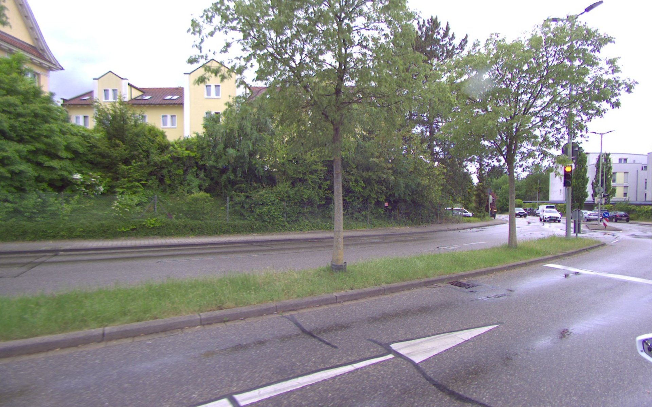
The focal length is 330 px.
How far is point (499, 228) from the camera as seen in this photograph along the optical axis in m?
21.8

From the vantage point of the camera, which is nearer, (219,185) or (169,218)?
(169,218)

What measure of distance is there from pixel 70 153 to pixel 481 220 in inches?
1219

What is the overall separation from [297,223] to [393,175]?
8008 millimetres

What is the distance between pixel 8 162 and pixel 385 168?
17.2m

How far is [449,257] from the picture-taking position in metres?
7.91

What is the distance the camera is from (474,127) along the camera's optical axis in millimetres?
9240

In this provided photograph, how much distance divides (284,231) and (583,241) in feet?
40.9

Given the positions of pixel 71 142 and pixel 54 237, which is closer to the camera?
pixel 54 237

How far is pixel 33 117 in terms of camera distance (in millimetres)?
12649

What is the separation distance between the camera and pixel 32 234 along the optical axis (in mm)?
11787

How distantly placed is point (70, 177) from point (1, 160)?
2979 mm

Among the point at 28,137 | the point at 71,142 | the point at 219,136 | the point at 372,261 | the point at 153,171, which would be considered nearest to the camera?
the point at 372,261

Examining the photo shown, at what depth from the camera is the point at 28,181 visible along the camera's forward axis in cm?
1274

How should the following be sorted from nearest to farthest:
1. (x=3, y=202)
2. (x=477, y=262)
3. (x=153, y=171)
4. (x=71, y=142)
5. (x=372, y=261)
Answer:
(x=372, y=261)
(x=477, y=262)
(x=3, y=202)
(x=71, y=142)
(x=153, y=171)

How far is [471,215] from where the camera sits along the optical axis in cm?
3461

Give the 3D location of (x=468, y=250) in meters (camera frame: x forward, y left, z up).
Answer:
(8.81, -3.68, -1.13)

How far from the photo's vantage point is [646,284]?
654cm

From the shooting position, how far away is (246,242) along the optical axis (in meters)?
13.5

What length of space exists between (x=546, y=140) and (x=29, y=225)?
56.1ft

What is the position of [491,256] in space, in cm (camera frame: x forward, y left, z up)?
(836, -407, -123)

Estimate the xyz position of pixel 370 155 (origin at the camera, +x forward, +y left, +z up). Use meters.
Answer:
(19.65, -2.46, 2.83)

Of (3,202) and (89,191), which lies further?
(89,191)
